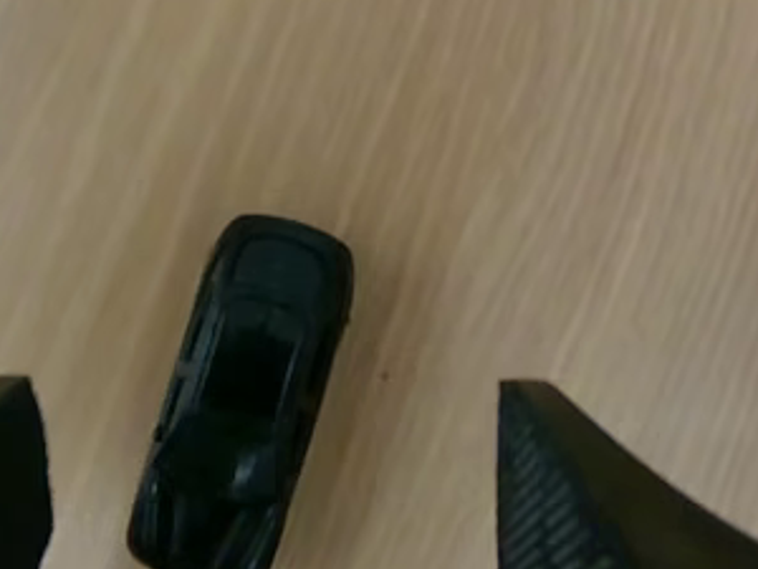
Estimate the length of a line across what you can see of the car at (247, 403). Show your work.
True size ≈ 2.8 cm
Edge pixels: (169, 380), (314, 424)
Size in the image = sqrt((314 - 169)^2 + (424 - 380)^2) = 152 px
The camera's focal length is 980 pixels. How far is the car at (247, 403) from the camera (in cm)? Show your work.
Depth = focal length * true size / size in the image = 980 * 2.8 / 152 = 18.1 cm
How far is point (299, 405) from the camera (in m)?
0.177
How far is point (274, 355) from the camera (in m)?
0.177
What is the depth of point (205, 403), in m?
0.176
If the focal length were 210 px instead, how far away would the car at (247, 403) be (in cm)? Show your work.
Depth = focal length * true size / size in the image = 210 * 2.8 / 152 = 3.9 cm
